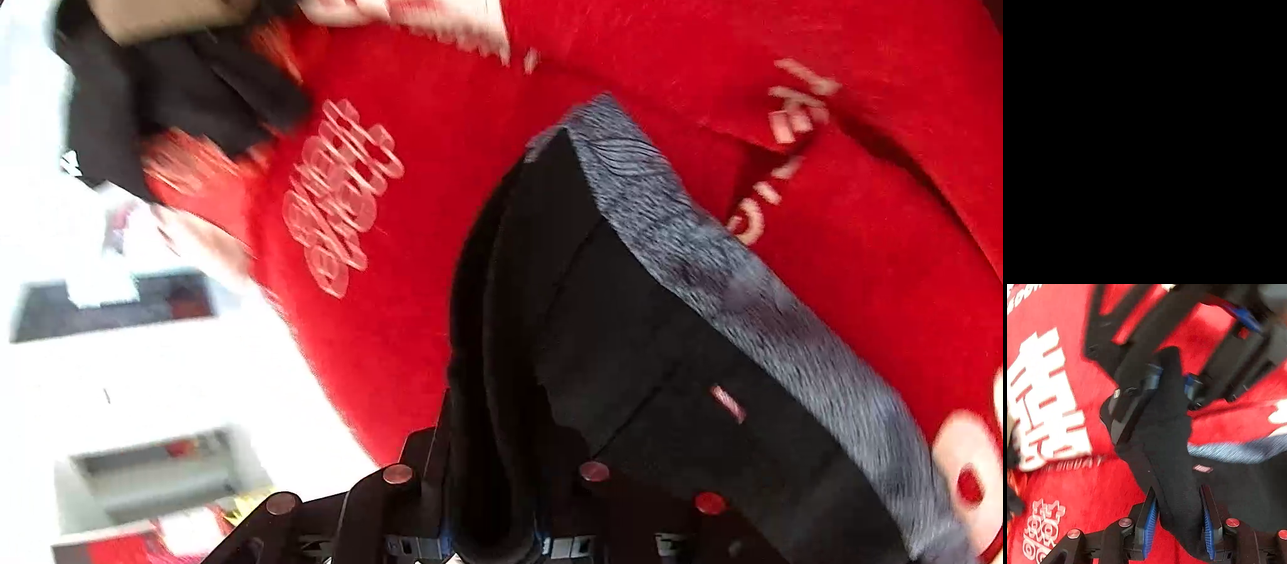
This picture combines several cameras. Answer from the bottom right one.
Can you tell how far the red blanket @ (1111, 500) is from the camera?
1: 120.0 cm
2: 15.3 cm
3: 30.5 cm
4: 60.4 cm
3
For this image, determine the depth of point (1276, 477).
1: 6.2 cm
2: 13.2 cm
2
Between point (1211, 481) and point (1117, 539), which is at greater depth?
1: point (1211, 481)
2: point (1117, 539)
1
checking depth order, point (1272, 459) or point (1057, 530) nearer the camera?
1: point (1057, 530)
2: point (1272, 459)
2
